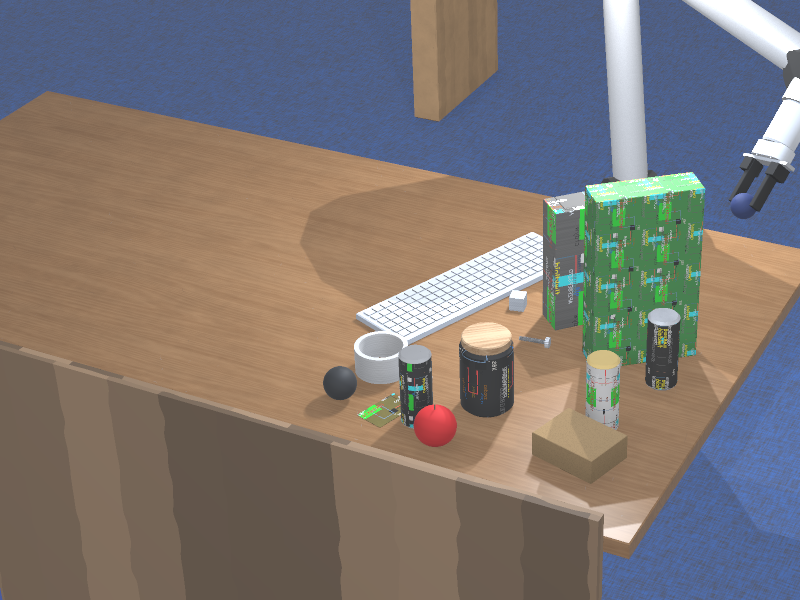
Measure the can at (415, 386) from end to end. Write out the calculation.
True span ≈ 11.3 cm
Edge pixels: (414, 345), (416, 414)
Span in the image = √((416 − 414)² + (414 − 345)²) = 69 px
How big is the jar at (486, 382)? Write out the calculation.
True span ≈ 15.5 cm
Edge pixels: (486, 322), (486, 417)
Span in the image = 417 − 322 = 95 px
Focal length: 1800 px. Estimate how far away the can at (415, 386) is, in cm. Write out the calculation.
Depth = focal length × true span / span in the image = 1800 × 11.3 / 69 = 294.8 cm
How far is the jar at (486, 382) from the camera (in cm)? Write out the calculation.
Depth = focal length × true span / span in the image = 1800 × 15.5 / 95 = 293.7 cm
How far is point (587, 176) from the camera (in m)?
5.171
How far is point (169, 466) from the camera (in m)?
2.834
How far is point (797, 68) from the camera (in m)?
2.929
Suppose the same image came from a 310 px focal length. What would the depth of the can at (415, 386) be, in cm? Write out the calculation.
Depth = focal length × true span / span in the image = 310 × 11.3 / 69 = 50.8 cm
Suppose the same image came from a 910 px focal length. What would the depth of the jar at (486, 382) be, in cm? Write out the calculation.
Depth = focal length × true span / span in the image = 910 × 15.5 / 95 = 148.5 cm
